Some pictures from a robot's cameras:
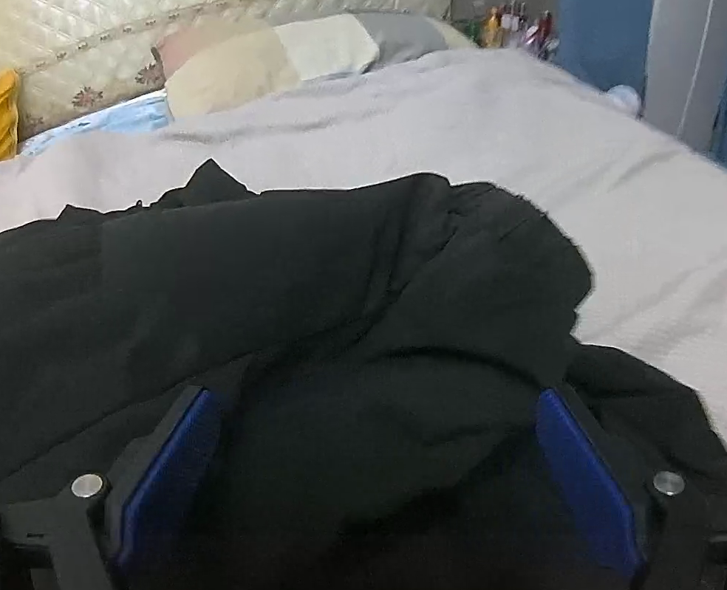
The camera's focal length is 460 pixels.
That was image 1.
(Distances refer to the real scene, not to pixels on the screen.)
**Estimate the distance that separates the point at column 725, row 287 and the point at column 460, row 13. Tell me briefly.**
roughly 43.0 inches

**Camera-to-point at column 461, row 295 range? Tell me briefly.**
About 6.2 inches from the camera.

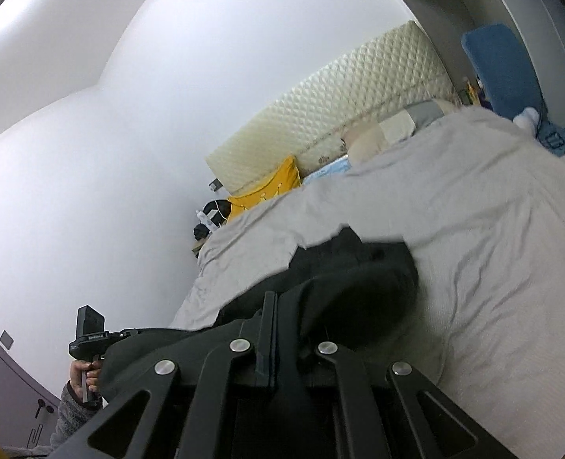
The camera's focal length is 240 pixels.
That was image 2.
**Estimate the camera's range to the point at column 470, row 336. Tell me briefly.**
Somewhere near 11.0 inches.

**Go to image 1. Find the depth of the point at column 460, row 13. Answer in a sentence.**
I'd estimate 43.0 inches.

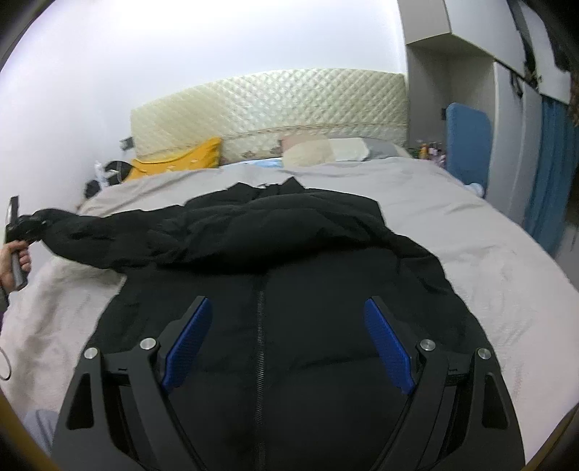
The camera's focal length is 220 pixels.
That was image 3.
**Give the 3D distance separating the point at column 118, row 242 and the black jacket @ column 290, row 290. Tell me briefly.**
Around 16.1 inches, point to point.

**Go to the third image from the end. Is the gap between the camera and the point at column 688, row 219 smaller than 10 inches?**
no

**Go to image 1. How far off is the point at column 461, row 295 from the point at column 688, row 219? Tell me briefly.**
Straight line: 18.0 inches.

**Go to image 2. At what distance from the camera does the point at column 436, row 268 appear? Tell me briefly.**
Roughly 16.8 inches from the viewpoint.

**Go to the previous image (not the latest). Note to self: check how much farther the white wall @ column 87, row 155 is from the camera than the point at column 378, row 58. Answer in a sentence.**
It's 15.2 inches deeper.

